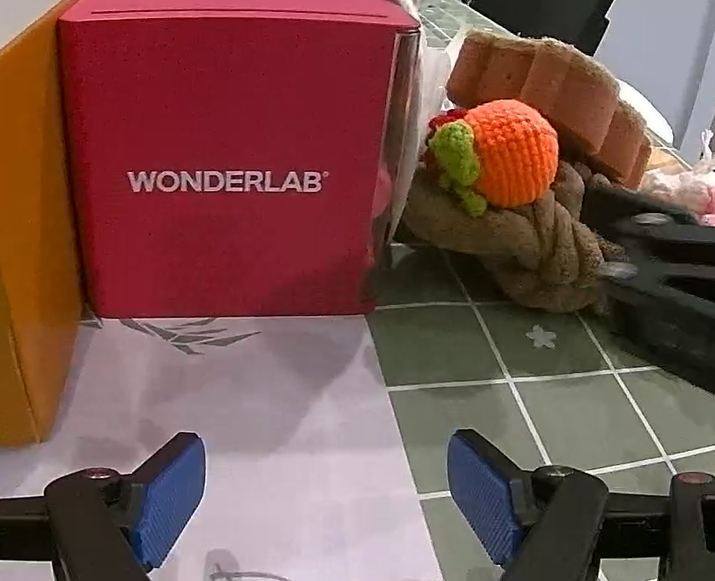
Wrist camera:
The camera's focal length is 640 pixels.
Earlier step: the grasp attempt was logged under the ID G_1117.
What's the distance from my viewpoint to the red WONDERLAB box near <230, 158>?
8.1 in.
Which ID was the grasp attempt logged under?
G_1117
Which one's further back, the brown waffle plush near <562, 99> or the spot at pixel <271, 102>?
The brown waffle plush near <562, 99>.
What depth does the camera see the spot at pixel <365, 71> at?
7.7 in.
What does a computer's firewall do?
It monitors network traffic and blocks connections that its rules don't allow.
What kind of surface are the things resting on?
They are on a surface with a green grid-patterned covering and a whitish sheet over part of it.
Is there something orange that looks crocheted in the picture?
Yes, there is a round orange crocheted item with a green part.
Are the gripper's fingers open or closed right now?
Open
